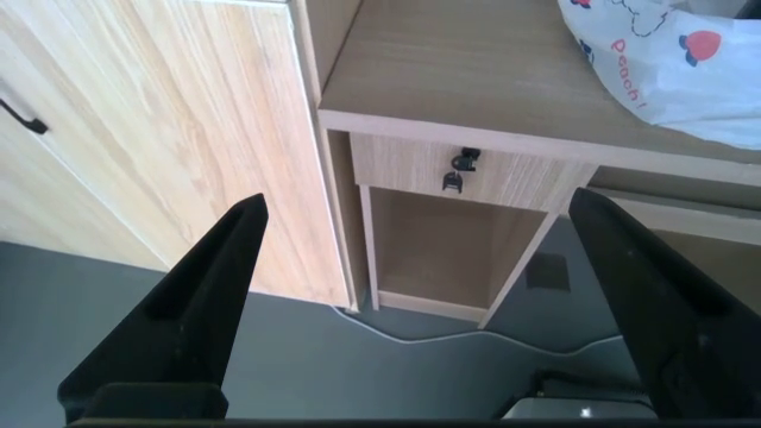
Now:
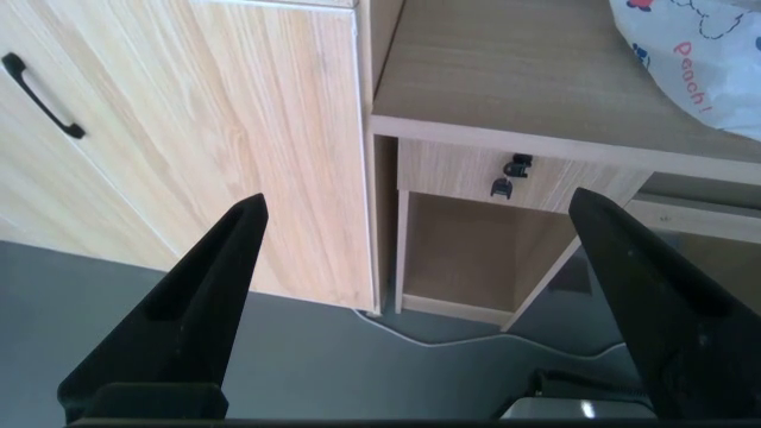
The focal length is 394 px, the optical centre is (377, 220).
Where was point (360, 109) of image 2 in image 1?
[308, 104]
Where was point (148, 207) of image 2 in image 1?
[118, 203]
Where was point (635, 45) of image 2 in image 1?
[581, 41]
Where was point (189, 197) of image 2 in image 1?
[157, 193]
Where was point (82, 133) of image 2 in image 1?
[45, 129]
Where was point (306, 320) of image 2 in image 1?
[284, 316]
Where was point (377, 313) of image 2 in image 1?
[355, 309]
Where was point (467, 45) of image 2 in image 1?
[420, 41]
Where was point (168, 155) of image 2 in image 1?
[130, 150]
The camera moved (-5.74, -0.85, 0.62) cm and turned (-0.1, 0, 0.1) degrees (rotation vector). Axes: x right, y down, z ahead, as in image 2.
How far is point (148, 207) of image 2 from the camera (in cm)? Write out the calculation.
Same point in image 1: (118, 203)
Lens distortion: small
Without the rotation = (118, 203) rotated by (0.1, 0, -0.1) degrees = (118, 203)
Shift in x = 118 - 148 = -30 px
Pixels from centre = 118 - 377 = -259 px
Depth = (focal length × move right - pixels from centre × move ahead) / shift = (394 × (-5.74) - (-259) × 0.62) / (-30) = (-2261.56 - (-160.58)) / (-30) = -2100.98 / (-30) = 70.0 cm
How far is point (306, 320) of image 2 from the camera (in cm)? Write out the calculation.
Same point in image 1: (284, 316)
Lens distortion: small
Without the rotation = (284, 316) rotated by (0.1, 0, -0.1) degrees = (284, 315)
Shift in x = 284 - 306 = -22 px
Pixels from centre = 284 - 377 = -93 px
Depth = (focal length × move right - pixels from centre × move ahead) / shift = (394 × (-5.74) - (-93) × 0.62) / (-22) = (-2261.56 - (-57.66)) / (-22) = -2203.9 / (-22) = 100.2 cm
